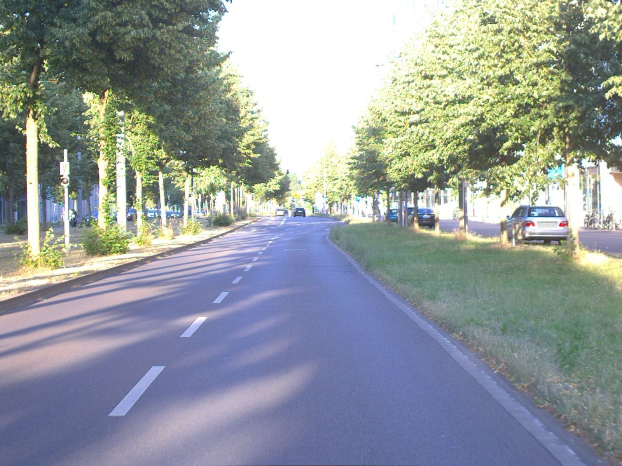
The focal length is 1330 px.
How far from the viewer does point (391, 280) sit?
27.9 metres

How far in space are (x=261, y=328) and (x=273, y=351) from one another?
264cm

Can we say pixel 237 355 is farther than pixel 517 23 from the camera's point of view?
No

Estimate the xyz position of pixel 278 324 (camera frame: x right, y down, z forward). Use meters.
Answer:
(-0.42, 1.17, 17.19)

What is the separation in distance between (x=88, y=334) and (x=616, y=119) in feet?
50.4

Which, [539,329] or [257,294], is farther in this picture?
[257,294]

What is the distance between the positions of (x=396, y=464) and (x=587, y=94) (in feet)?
79.2

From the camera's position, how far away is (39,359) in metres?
13.2

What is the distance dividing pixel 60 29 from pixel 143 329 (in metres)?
12.5

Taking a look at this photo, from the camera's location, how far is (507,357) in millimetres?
12173

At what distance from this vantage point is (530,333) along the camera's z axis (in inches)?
556

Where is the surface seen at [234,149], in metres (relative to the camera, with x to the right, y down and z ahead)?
(-3.96, -4.29, 68.92)

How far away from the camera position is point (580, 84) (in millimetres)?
28661

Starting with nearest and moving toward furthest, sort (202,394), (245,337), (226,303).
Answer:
(202,394) < (245,337) < (226,303)

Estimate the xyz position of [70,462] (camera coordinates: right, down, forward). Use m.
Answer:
(-1.41, 1.35, 7.85)

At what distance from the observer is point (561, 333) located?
13451mm

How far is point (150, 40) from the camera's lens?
2659cm

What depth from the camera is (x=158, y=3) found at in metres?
27.3

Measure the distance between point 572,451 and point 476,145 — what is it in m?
30.9

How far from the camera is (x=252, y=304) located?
20885 millimetres

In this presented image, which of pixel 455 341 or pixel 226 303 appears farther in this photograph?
pixel 226 303

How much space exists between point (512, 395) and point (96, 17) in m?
18.0

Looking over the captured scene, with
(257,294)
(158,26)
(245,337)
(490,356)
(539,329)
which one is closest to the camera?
(490,356)
